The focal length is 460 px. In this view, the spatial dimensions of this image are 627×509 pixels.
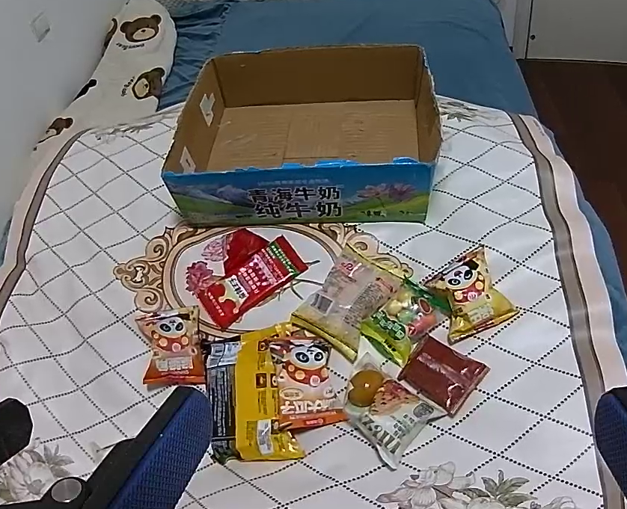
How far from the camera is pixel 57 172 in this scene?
68.0 centimetres

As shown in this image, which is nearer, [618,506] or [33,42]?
[618,506]

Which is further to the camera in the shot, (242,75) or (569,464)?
(242,75)

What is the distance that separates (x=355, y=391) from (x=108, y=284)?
35.8 centimetres

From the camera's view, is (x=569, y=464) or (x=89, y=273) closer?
(x=569, y=464)

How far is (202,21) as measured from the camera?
1750mm

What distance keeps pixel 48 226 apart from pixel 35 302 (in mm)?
123

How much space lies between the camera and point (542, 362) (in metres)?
0.434

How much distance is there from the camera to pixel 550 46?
1.876 m

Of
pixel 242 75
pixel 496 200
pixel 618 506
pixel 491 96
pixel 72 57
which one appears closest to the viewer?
pixel 618 506

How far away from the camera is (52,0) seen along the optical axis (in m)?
1.257

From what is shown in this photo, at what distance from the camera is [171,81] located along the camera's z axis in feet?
5.008

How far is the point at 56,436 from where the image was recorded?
18.99 inches

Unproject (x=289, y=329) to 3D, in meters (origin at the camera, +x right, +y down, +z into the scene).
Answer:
(-0.029, 0.086, 0.533)

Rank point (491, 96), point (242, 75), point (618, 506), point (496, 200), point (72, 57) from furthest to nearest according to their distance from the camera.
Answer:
point (72, 57)
point (491, 96)
point (242, 75)
point (496, 200)
point (618, 506)

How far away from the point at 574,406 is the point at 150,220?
58.3 cm

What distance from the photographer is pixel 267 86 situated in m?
0.706

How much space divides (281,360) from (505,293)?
0.260m

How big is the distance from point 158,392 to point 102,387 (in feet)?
0.265

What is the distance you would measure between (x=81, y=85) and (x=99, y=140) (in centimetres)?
101.5

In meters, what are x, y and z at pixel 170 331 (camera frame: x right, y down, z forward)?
(-0.179, 0.094, 0.553)

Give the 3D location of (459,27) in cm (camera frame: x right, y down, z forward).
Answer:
(47.0, -78.9, 140.1)

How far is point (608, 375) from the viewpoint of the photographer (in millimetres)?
398
